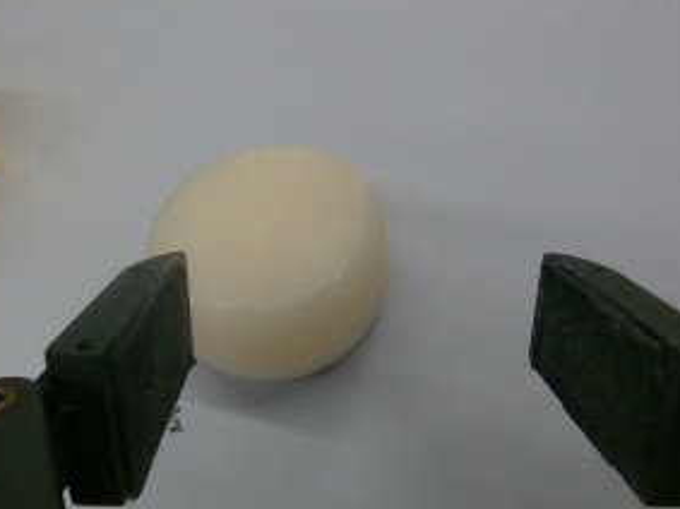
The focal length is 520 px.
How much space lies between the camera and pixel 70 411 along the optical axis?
0.065 m

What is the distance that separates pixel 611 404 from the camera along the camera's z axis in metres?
0.079

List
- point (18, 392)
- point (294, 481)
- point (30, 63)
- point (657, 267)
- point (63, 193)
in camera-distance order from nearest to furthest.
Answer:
point (18, 392) < point (294, 481) < point (657, 267) < point (63, 193) < point (30, 63)

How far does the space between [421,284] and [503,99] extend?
0.290 ft

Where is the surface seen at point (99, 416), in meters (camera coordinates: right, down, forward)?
(-0.031, 0.021, 0.065)

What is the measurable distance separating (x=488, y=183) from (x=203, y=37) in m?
0.165

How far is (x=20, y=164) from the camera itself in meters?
0.222

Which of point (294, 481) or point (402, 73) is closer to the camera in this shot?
point (294, 481)

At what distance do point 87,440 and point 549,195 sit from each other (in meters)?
0.156

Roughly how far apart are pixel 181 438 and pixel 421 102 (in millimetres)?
150

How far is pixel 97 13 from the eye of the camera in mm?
291

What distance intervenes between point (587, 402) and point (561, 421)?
59 millimetres

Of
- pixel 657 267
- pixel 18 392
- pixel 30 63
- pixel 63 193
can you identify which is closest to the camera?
pixel 18 392

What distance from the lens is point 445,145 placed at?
0.195 metres

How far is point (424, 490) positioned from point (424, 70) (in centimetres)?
16.3

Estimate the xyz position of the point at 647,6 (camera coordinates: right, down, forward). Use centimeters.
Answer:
(13.0, -10.5, 22.5)

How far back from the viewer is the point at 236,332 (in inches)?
5.26

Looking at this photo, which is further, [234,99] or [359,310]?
[234,99]

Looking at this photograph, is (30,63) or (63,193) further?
(30,63)

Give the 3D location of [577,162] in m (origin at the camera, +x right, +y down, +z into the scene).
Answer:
(0.082, -0.032, 0.183)

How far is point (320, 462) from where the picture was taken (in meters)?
0.136

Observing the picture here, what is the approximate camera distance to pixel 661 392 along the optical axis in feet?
0.226

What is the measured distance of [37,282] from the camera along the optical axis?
0.182 meters
